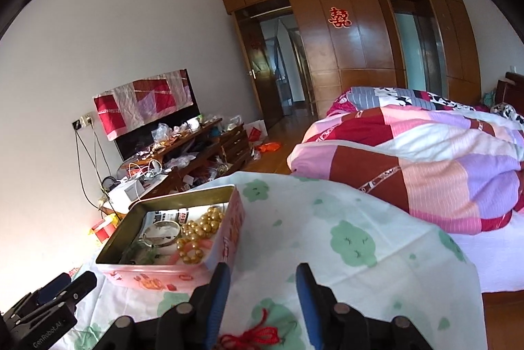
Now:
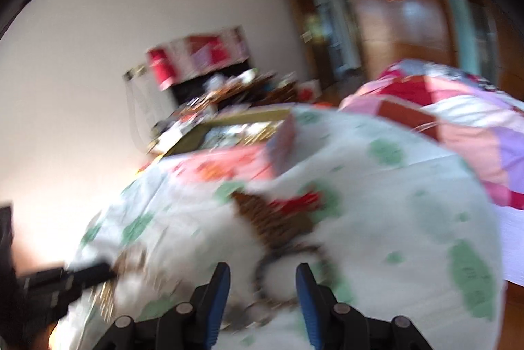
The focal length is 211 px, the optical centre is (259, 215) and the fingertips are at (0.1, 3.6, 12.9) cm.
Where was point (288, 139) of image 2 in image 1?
[235, 230]
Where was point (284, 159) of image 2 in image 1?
[231, 261]
